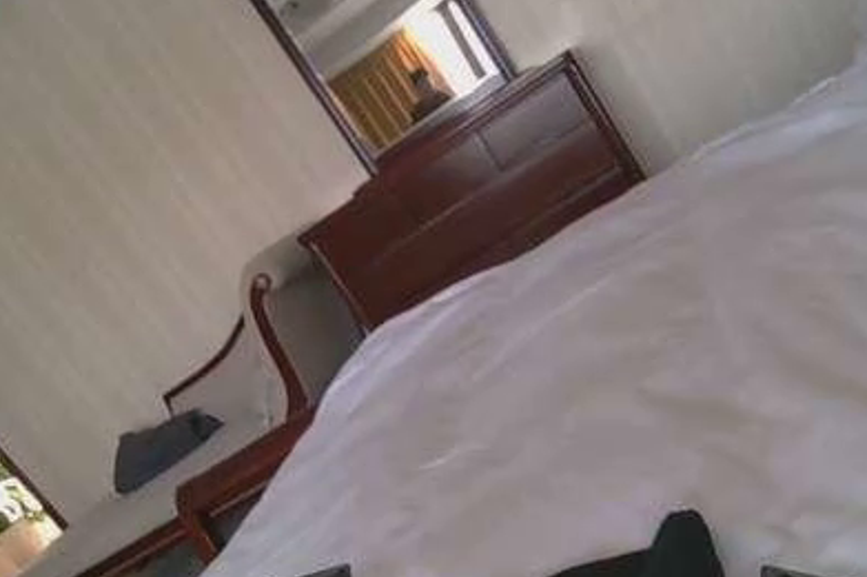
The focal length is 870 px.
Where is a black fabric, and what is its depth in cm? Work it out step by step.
Location: (149, 453)
Endpoints: (114, 472), (203, 413)
Span in the image = √((203 − 114)² + (472 − 413)²) = 107 px
Actual span ≈ 44.4 cm
Depth = focal length × actual span ÷ span in the image = 870 × 44.4 ÷ 107 = 361.0 cm
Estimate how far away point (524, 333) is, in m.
1.018
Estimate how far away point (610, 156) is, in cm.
289.7
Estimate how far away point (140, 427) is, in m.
4.002
